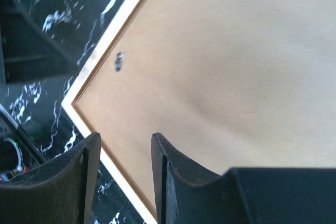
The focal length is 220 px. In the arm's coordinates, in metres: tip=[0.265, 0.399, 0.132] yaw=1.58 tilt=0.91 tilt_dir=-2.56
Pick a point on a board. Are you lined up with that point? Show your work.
Board: pixel (236, 62)
Where the gripper would land if lowered vertically: (184, 115)
Offset right in the picture ≈ 0.048 m
Offset up in the picture ≈ 0.053 m
Picture right, in the arm's axes = (cos(yaw), sin(yaw)) = (cos(1.58), sin(1.58)) = (-0.009, 1.000)
Picture up, in the arm's axes = (-sin(yaw), cos(yaw)) = (-1.000, -0.009)
Move = offset right × picture right + offset up × picture up = 0.048 × (-0.009, 1.000) + 0.053 × (-1.000, -0.009) = (-0.053, 0.048) m
Goal = tip + move = (0.265, 0.399) + (-0.053, 0.048) = (0.212, 0.447) m
Length of the move = √((-0.053)² + 0.048²) = 0.072 m
Lined up (within 0.02 m)? 0.072 ≥ 0.02, so no
